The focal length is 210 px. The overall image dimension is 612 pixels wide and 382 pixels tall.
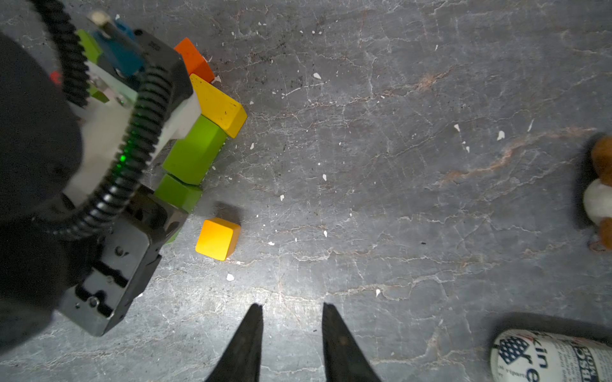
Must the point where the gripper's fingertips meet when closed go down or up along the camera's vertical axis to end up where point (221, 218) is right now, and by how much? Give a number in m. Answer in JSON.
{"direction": "up", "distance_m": 0.023}

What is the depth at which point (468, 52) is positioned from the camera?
9.32 inches

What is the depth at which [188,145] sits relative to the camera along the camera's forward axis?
0.205 meters

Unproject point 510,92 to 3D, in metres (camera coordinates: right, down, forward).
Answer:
(0.234, -0.101, 0.235)

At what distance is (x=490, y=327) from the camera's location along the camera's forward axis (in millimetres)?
225

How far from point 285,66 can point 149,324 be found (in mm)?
299

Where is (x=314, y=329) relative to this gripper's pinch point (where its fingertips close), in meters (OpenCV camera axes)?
(0.018, 0.086, 0.132)

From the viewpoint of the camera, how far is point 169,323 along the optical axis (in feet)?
0.749

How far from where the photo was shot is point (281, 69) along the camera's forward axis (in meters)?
0.237

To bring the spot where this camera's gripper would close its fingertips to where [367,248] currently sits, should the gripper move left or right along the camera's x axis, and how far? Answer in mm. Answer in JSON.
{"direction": "right", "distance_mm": 75}

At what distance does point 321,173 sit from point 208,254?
13.5cm

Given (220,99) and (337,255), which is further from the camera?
(337,255)

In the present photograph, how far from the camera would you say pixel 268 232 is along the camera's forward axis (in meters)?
0.231

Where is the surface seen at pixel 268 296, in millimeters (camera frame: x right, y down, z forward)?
(-30, 104, 229)

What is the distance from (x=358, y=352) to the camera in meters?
0.066

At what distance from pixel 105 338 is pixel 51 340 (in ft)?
0.189

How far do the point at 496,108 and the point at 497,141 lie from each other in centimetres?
3.4

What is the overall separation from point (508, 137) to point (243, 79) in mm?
295

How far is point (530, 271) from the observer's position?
227mm

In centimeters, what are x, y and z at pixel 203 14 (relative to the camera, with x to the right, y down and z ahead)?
(-10.5, -18.5, 24.0)

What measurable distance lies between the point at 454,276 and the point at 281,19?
1.056ft

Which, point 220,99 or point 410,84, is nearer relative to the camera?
point 220,99

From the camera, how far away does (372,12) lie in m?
0.239

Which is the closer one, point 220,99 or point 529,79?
point 220,99

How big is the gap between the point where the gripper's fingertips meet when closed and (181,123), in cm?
11.7
